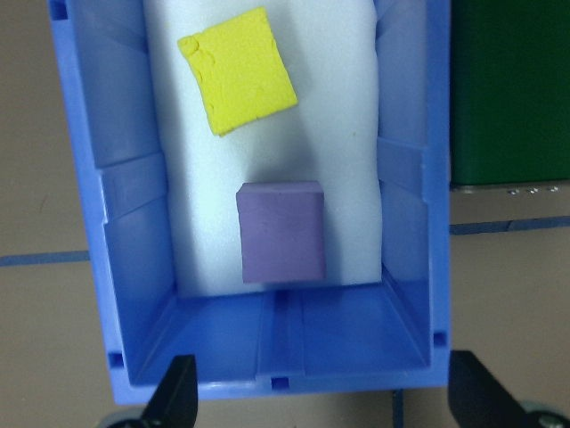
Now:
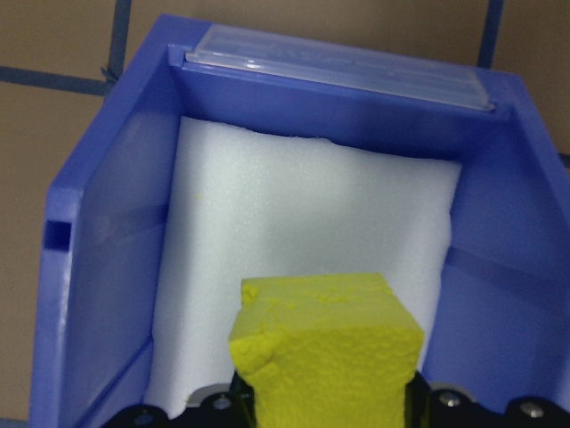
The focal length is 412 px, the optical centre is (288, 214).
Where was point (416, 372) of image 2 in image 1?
on the gripper
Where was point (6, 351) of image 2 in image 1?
[64, 187]
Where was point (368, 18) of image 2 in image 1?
out of view
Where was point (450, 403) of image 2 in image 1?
on the gripper
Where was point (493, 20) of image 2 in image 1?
out of view
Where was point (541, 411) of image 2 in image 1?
on the gripper
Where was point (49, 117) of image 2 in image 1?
out of view
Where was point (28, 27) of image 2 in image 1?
out of view
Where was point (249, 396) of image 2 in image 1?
on the gripper
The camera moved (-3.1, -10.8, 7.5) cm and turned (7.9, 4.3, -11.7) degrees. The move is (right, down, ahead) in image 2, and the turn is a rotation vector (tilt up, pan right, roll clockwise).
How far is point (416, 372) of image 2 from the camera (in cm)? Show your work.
Match in image 1: it moves with the camera, so can't triangulate
Depth ≈ 12.5 cm
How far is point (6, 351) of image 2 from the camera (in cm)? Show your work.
Match in image 1: (64, 187)
Lens distortion: small
Without the rotation = (64, 187) rotated by (-7.9, -4.3, 11.7) degrees = (29, 194)
Shift in y = 194 − 351 = -157 px
Pixels from centre = 194 − 214 = -20 px
Depth = (focal length × move down − pixels from centre × move ahead) / shift = (412 × (-10.8) − (-20) × 7.5) / (-157) = (-4449.6 − (-150)) / (-157) = -4299.6 / (-157) = 27.4 cm
